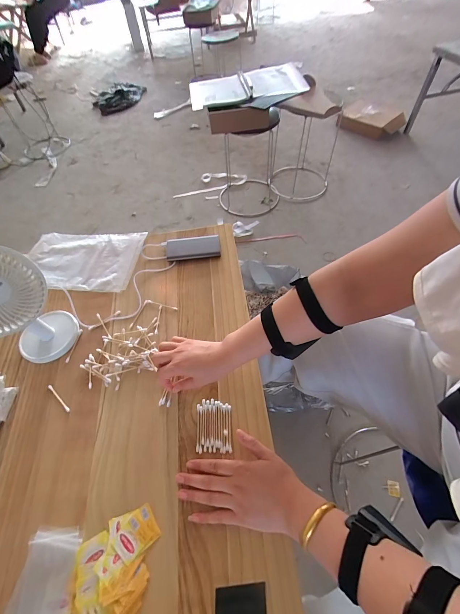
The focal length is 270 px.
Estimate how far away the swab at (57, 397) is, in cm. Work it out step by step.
Edges: (48, 385), (69, 412)
Actual span ≈ 6.3 cm
Span in the image = √((69 − 48)² + (412 − 385)²) = 34 px
Distance from the camera = focal length × actual span ÷ span in the image = 270 × 6.3 ÷ 34 = 50.0 cm
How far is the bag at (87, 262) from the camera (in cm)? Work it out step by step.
Edges: (27, 255), (140, 253)
Actual span ≈ 28.6 cm
Span in the image = √((140 − 27)² + (255 − 253)²) = 113 px
Distance from the camera = focal length × actual span ÷ span in the image = 270 × 28.6 ÷ 113 = 68.3 cm
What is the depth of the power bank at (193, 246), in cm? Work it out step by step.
Edges: (165, 251), (220, 245)
Actual span ≈ 13.9 cm
Span in the image = √((220 − 165)² + (251 − 245)²) = 55 px
Distance from the camera = focal length × actual span ÷ span in the image = 270 × 13.9 ÷ 55 = 68.2 cm
